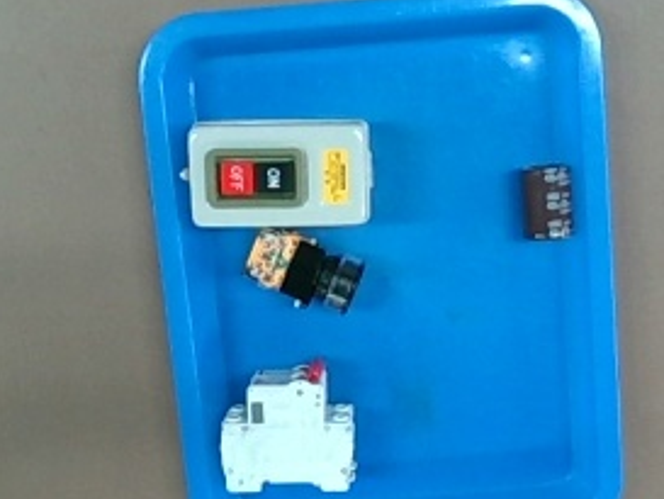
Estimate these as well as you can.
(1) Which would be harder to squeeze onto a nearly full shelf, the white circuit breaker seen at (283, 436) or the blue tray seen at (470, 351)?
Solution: the blue tray
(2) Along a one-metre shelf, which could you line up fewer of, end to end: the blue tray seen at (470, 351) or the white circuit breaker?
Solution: the blue tray
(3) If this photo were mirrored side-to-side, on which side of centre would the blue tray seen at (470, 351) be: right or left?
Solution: left
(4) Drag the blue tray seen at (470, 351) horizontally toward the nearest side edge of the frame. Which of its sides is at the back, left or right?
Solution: left
